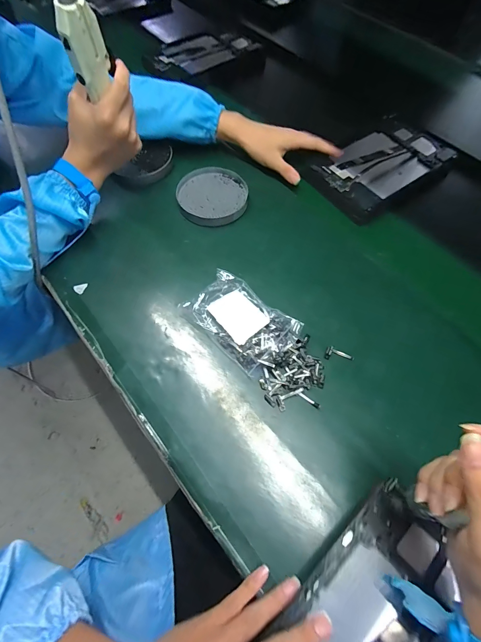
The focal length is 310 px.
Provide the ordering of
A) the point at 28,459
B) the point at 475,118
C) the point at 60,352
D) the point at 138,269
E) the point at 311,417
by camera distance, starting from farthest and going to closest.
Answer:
the point at 60,352
the point at 28,459
the point at 475,118
the point at 138,269
the point at 311,417

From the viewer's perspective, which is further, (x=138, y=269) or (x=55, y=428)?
(x=55, y=428)

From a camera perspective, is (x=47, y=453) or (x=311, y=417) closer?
(x=311, y=417)

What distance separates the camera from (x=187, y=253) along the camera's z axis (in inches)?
18.49

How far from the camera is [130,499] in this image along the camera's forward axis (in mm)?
968

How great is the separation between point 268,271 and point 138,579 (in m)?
0.44

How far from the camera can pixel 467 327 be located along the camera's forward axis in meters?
0.45

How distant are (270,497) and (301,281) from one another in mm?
276

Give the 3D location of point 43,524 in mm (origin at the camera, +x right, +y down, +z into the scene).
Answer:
(-604, 624, 963)

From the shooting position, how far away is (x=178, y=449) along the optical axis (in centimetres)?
34.8

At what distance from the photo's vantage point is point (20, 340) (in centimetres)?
68.5

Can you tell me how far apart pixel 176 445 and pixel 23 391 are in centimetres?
105.9

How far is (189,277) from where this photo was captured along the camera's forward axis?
446 millimetres

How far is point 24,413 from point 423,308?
4.141 ft

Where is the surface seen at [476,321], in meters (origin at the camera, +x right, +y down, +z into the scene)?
(0.342, 0.000, 0.456)

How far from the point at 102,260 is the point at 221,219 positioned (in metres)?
0.19

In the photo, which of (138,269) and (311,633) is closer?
(311,633)

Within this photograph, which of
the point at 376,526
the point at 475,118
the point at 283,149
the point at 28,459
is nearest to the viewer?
the point at 376,526

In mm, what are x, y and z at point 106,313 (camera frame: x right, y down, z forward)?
(-183, -11, 430)

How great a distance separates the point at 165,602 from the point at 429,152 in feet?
2.60

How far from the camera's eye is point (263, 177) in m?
0.54

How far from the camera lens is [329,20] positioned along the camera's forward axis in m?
0.87

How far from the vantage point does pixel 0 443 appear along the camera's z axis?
107.1cm
